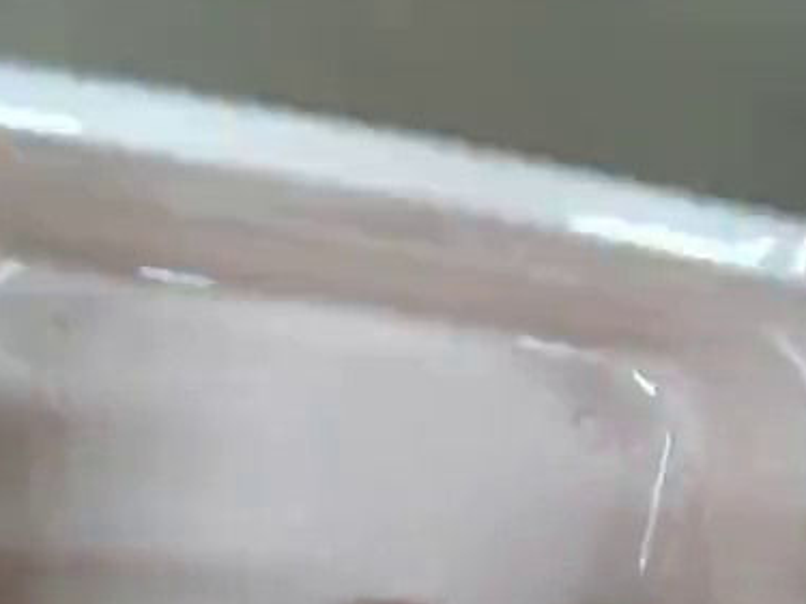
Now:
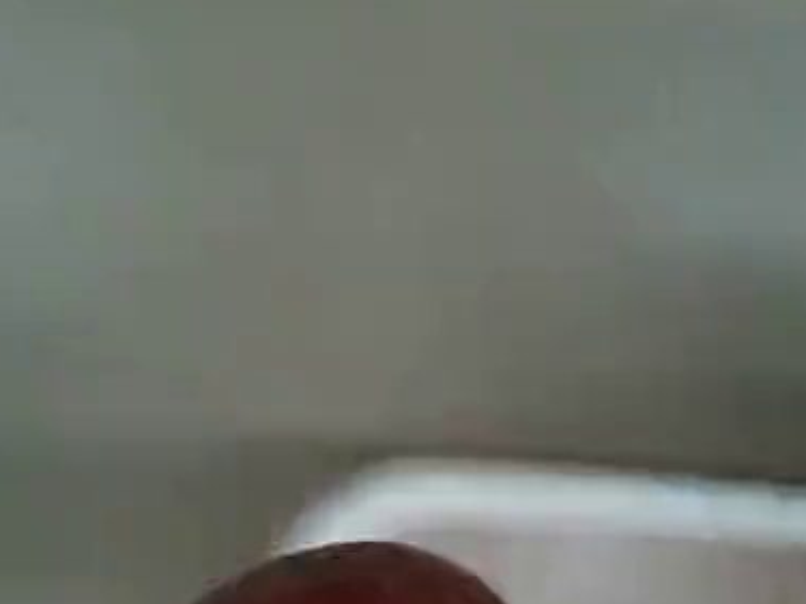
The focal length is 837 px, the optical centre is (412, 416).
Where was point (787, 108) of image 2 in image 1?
out of view
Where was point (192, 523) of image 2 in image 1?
out of view
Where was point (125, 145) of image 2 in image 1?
out of view
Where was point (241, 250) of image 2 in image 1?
out of view
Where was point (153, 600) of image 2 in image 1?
out of view
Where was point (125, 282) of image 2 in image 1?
out of view
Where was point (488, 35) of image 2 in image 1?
out of view
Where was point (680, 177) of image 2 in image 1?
out of view
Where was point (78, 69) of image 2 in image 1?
out of view
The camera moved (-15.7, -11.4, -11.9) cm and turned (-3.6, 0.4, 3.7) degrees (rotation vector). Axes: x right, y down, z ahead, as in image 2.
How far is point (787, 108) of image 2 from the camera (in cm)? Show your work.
In image 1: out of view, so can't triangulate
Depth by eye ≈ 39.7 cm
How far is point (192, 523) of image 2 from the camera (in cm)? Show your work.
In image 1: out of view, so can't triangulate
Depth by eye ≈ 41.4 cm
